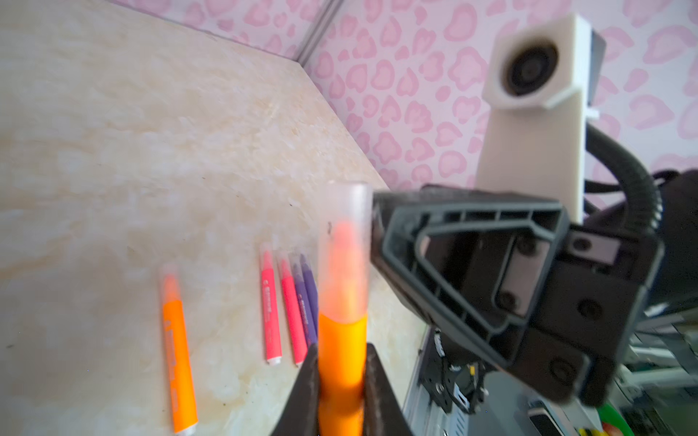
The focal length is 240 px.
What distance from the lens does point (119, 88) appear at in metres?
0.305

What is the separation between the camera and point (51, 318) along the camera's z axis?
0.583ft

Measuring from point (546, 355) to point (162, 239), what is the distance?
308 millimetres

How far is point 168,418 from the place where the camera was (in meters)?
0.192

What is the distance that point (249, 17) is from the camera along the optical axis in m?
0.570

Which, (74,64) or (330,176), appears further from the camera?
(330,176)

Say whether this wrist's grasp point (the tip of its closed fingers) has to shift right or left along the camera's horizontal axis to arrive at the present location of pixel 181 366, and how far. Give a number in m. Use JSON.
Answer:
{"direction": "left", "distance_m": 0.130}

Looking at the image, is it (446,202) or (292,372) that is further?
(292,372)

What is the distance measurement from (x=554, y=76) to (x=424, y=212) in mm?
92

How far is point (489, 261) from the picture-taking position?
3.99 inches

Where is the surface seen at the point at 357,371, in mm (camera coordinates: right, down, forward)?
(5, 42, 71)

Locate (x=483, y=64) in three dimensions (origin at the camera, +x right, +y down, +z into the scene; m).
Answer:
(0.339, -0.336, 0.575)

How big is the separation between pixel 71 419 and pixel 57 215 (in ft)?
0.491

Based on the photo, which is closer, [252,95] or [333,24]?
[252,95]

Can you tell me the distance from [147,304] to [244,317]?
88mm

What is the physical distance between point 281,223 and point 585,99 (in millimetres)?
333

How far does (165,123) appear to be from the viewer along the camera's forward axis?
325 mm

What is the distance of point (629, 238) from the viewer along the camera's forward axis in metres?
0.092

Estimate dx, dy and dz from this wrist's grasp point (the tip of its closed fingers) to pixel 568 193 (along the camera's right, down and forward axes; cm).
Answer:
(10.5, -6.1, 1.7)

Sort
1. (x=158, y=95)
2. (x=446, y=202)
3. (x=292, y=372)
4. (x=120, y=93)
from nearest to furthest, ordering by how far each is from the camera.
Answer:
1. (x=446, y=202)
2. (x=292, y=372)
3. (x=120, y=93)
4. (x=158, y=95)

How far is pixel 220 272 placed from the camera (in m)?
0.274

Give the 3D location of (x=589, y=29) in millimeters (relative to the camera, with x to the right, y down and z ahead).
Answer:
(103, -72, 101)

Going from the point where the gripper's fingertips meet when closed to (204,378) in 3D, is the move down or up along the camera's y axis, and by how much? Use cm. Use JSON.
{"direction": "down", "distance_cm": 8.4}

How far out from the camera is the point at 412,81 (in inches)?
25.90

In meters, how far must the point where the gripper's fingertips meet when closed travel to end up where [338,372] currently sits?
0.026

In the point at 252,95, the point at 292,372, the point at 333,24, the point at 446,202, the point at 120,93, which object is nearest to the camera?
the point at 446,202

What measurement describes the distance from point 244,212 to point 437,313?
0.302 meters
